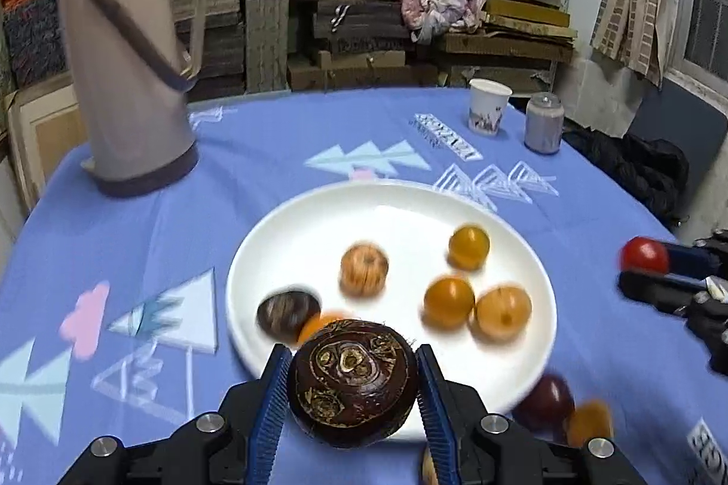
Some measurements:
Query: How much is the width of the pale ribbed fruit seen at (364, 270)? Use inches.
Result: 1.5
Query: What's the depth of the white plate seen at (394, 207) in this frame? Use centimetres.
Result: 36.6
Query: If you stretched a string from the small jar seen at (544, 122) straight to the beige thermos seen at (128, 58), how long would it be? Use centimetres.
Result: 58.0
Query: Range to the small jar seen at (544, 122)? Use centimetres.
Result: 49.4
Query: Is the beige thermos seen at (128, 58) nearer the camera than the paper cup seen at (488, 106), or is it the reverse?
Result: beige thermos
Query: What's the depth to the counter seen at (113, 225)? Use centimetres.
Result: 37.2
